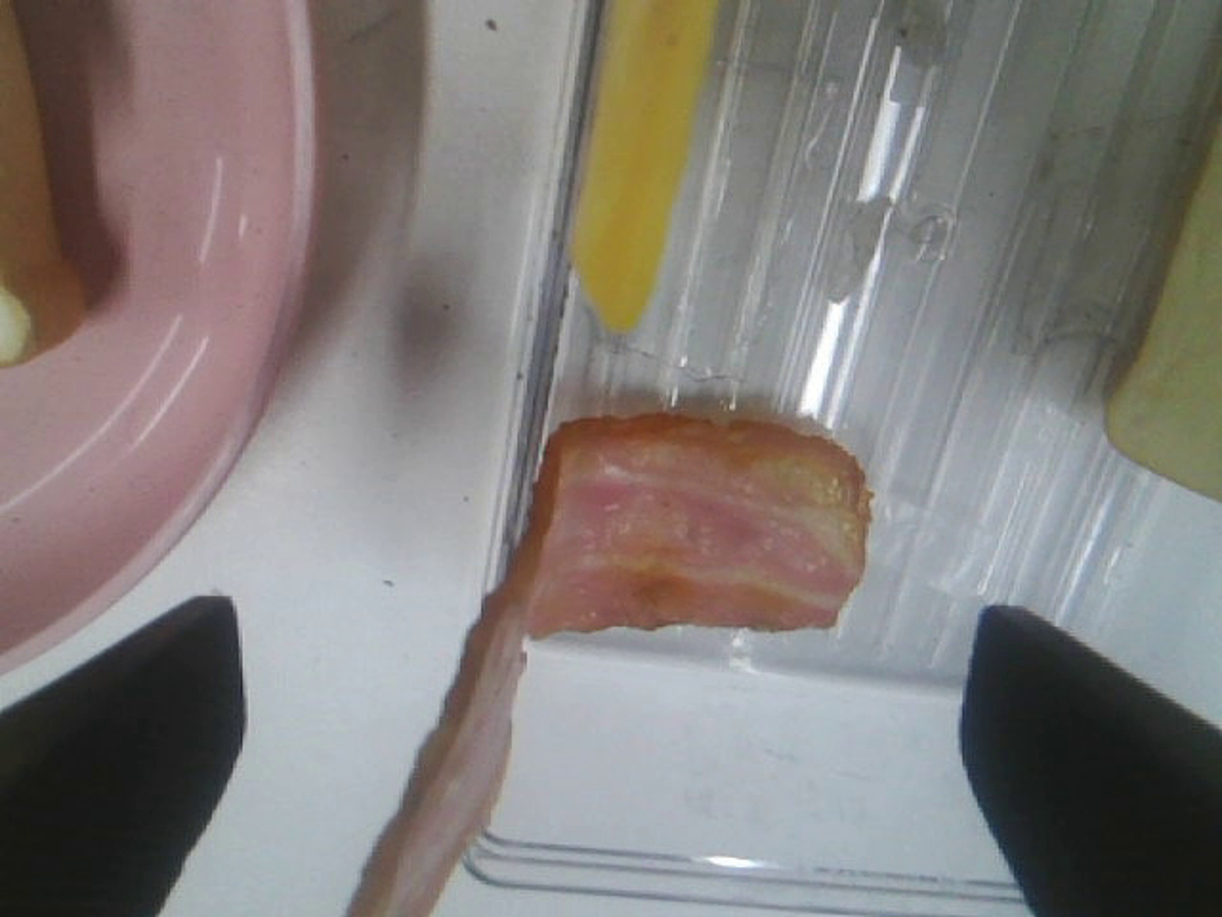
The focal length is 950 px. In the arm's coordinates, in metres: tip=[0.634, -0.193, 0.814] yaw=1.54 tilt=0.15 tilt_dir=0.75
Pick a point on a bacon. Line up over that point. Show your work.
Bacon: at (669, 516)
Where the gripper would land: (575, 466)
Gap right in the image ≈ 0.017 m
Gap up in the image ≈ -0.012 m
Image right, in the arm's axes = (cos(yaw), sin(yaw)) = (cos(1.54), sin(1.54)) = (0.031, 1.000)
Image up, in the arm's axes = (-sin(yaw), cos(yaw)) = (-1.000, 0.031)
Move = gap right · image right + gap up · image up = 0.017 · (0.031, 1.000) + (-0.012) · (-1.000, 0.031) = (0.013, 0.017) m
Target = tip + move = (0.634, -0.193) + (0.013, 0.017) = (0.647, -0.176) m
Length of the move = √(0.013² + 0.017²) = 0.021 m
Lined up already (within 0.02 m)? 0.021 ≥ 0.02, so no
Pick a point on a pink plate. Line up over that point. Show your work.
Pink plate: at (176, 104)
Where the gripper would land: (575, 466)
Gap right in the image ≈ -0.060 m
Gap up in the image ≈ 0.058 m
Image right, in the arm's axes = (cos(yaw), sin(yaw)) = (cos(1.54), sin(1.54)) = (0.031, 1.000)
Image up, in the arm's axes = (-sin(yaw), cos(yaw)) = (-1.000, 0.031)
Move = gap right · image right + gap up · image up = -0.060 · (0.031, 1.000) + 0.058 · (-1.000, 0.031) = (-0.060, -0.058) m
Target = tip + move = (0.634, -0.193) + (-0.060, -0.058) = (0.574, -0.251) m
Length of the move = √((-0.060)² + (-0.058)²) = 0.083 m
Lined up already (within 0.02 m)? 0.083 ≥ 0.02, so no
